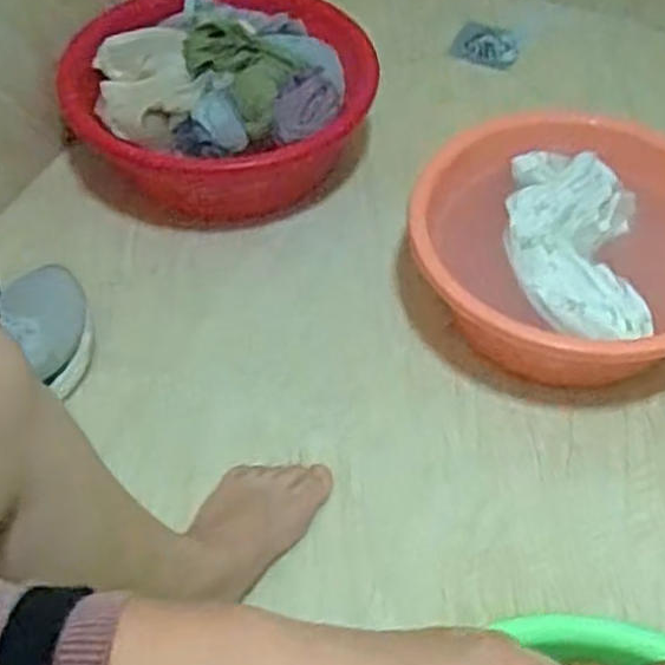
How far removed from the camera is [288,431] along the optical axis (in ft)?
2.920

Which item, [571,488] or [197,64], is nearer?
[571,488]

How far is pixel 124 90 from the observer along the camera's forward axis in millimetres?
1072

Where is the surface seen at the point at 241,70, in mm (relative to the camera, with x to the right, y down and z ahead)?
(-109, -314, 1080)

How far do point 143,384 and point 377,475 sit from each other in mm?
270

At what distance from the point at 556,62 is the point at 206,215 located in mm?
571

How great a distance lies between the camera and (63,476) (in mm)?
497

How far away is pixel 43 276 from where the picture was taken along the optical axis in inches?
37.31

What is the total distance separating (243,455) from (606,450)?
1.152 feet

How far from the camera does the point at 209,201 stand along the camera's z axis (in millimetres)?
1066

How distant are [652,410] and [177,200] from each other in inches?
22.80

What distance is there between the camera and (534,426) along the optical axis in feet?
2.931

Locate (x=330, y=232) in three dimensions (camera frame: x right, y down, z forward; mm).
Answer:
(-3, -120, 1080)

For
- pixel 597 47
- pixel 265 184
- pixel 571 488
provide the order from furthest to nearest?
pixel 597 47, pixel 265 184, pixel 571 488

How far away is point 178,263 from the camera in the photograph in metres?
1.084

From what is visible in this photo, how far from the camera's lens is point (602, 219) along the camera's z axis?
942mm

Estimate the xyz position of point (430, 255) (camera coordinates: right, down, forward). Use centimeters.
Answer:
(9.5, -7.5, 87.5)

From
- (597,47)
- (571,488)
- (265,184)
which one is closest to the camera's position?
(571,488)

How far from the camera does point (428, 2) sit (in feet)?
4.417

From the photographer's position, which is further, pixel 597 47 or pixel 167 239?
pixel 597 47

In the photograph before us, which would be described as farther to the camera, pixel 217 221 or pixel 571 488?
pixel 217 221

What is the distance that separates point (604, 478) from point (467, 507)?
13.6cm

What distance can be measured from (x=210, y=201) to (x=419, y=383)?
34.1 cm
